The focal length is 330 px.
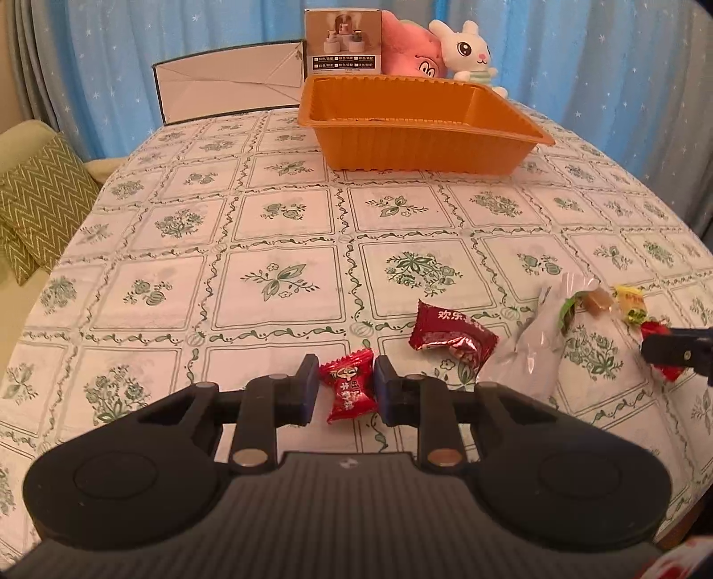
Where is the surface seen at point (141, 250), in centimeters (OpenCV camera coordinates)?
(-18.2, -2.8, 25.1)

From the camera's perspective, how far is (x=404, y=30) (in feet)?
1.589

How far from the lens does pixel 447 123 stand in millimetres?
450

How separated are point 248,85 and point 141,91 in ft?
2.269

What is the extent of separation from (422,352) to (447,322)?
0.022 meters

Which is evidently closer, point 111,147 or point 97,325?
point 97,325

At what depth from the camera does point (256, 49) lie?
1.468ft

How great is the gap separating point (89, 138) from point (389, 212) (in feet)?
4.414

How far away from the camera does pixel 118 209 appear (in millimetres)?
303

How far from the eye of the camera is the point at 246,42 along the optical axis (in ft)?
2.346

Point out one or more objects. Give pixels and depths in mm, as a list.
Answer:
- small red candy (346, 385): 145 mm
- dark red pillow packet (450, 334): 175 mm

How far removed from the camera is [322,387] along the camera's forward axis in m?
0.163

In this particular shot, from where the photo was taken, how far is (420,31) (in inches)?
19.59

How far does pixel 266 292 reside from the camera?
0.219 metres

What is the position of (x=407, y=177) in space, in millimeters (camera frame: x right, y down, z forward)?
(62, -110, 335)

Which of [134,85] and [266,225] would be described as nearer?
[266,225]

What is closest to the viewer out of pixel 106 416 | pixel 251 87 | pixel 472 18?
pixel 106 416

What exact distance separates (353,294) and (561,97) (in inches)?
38.06
